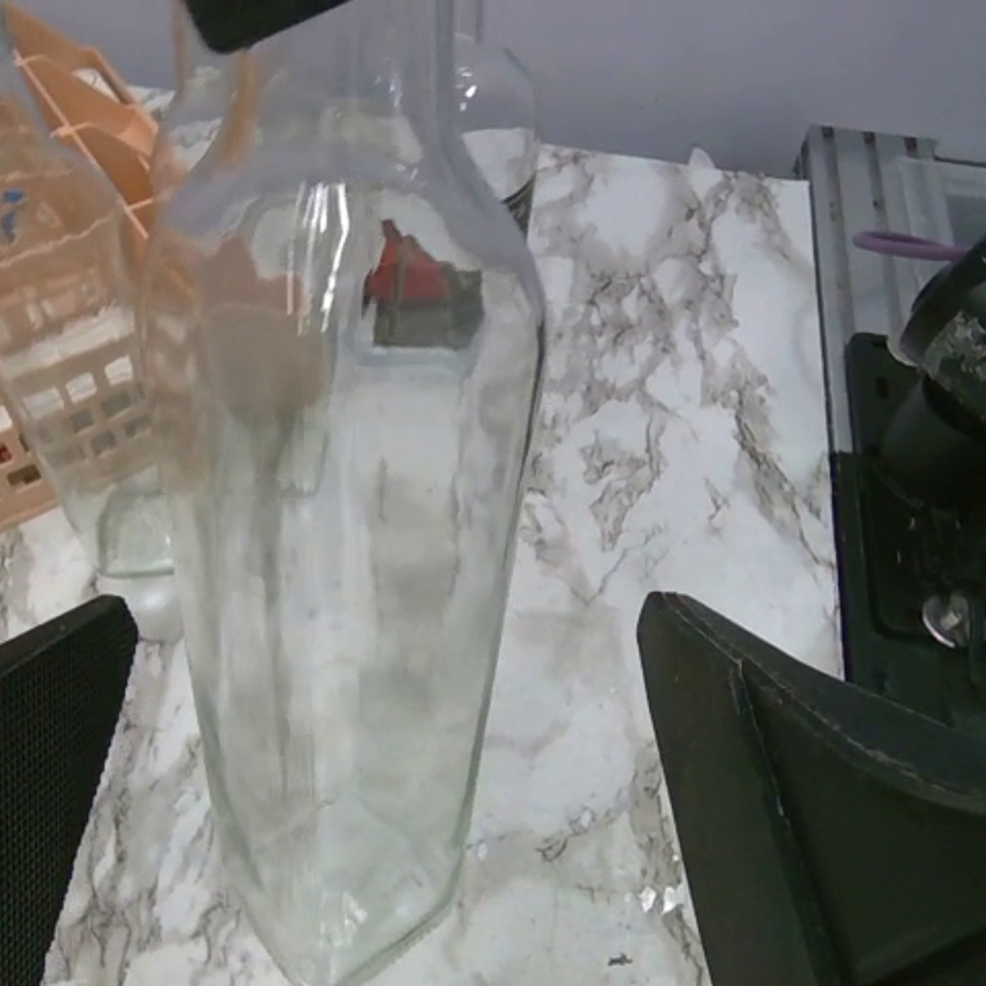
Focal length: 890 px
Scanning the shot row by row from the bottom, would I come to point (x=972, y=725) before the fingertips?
Yes

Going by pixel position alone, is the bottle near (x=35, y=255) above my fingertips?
Yes

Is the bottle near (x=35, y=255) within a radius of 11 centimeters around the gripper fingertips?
No

